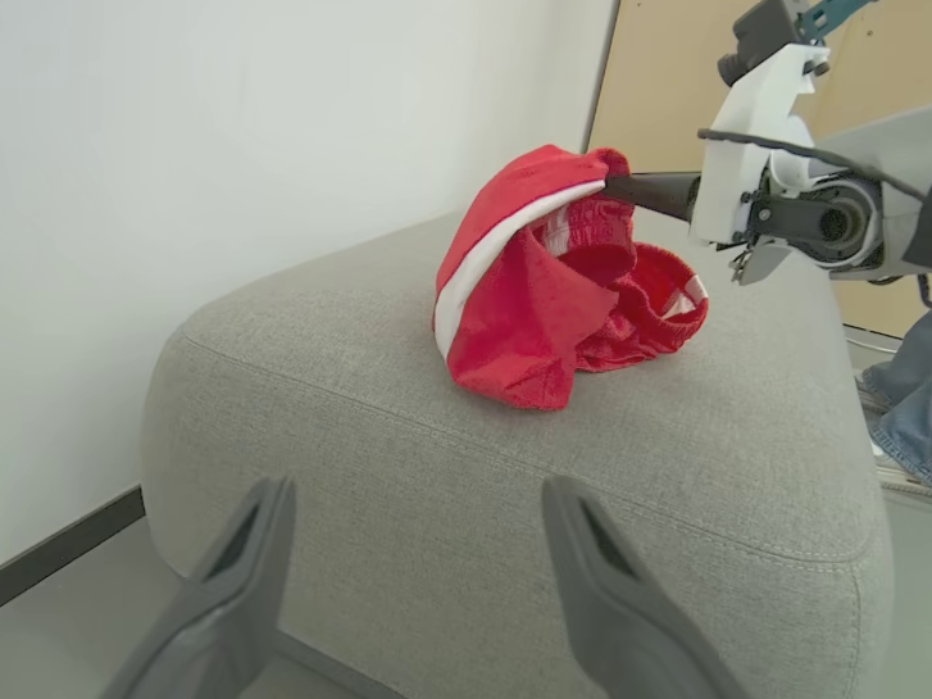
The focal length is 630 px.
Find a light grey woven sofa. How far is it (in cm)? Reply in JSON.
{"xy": [740, 473], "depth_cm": 37.1}
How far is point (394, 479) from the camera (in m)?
0.412
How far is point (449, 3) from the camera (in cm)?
99.1
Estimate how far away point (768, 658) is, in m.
0.345
